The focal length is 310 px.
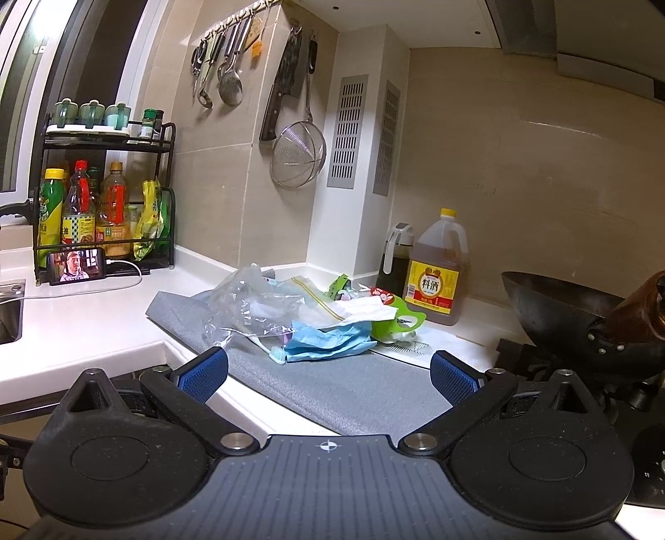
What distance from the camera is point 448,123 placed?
68.5 cm

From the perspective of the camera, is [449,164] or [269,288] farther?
[449,164]

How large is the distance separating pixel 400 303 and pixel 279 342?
0.728ft

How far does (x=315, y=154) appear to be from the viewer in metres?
0.646

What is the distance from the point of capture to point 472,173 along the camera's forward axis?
673mm

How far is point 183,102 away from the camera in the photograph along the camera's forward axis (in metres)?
0.742

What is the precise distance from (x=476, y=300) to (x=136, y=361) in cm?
71.8

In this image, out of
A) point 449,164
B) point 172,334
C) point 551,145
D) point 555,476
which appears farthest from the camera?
point 449,164

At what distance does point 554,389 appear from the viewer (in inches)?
2.68

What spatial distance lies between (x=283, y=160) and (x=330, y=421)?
53.8 centimetres

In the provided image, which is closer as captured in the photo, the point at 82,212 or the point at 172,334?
the point at 172,334

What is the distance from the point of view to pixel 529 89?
54.4 cm

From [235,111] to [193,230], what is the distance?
0.322m

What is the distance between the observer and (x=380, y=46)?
0.611m

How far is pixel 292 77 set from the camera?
1.894ft

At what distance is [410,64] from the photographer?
70.5 centimetres

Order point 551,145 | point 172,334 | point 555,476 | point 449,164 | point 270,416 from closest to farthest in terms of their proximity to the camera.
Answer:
point 555,476, point 270,416, point 172,334, point 551,145, point 449,164

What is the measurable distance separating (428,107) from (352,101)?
0.684 ft

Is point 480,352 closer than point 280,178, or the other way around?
point 480,352

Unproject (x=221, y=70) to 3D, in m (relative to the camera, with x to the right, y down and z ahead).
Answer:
(-0.273, -0.516, 0.606)

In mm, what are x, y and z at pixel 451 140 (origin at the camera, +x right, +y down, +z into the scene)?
(300, -351, 689)

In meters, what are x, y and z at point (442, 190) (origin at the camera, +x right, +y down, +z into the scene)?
(0.275, -0.225, 0.725)

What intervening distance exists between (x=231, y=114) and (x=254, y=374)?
0.577m
